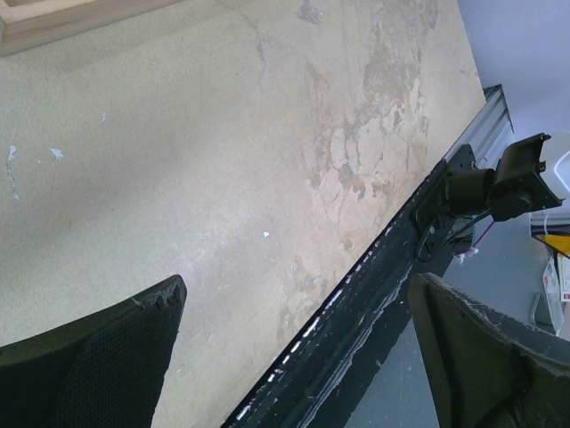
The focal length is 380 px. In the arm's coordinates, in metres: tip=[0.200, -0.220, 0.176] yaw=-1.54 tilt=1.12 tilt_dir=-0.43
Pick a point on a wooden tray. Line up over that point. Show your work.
Wooden tray: pixel (18, 24)
Where the gripper would land: (152, 271)
Gap right in the picture ≈ -0.087 m
Gap up in the picture ≈ 0.121 m
Picture right, in the arm's axes = (cos(yaw), sin(yaw)) = (cos(-1.54), sin(-1.54)) = (0.031, -1.000)
Picture up, in the arm's axes = (-sin(yaw), cos(yaw)) = (1.000, 0.031)
Move = gap right · picture right + gap up · picture up = -0.087 · (0.031, -1.000) + 0.121 · (1.000, 0.031) = (0.118, 0.091) m
Target = tip + move = (0.200, -0.220) + (0.118, 0.091) = (0.318, -0.129) m
Length of the move = √(0.118² + 0.091²) = 0.149 m
Lined up already (within 0.02 m)? 0.149 ≥ 0.02, so no
